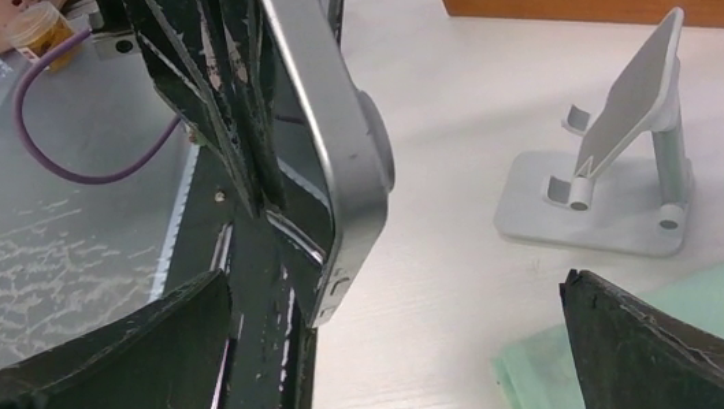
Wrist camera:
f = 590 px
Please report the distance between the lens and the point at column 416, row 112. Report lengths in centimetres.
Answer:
The depth is 46.8 centimetres.
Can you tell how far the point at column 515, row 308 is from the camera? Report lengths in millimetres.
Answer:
337 millimetres, roughly.
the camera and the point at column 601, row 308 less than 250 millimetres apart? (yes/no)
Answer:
yes
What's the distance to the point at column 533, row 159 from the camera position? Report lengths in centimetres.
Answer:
Roughly 39.1 centimetres from the viewpoint.
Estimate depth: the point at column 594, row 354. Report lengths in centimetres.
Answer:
That's 12.1 centimetres.
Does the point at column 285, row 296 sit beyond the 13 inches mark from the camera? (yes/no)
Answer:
yes
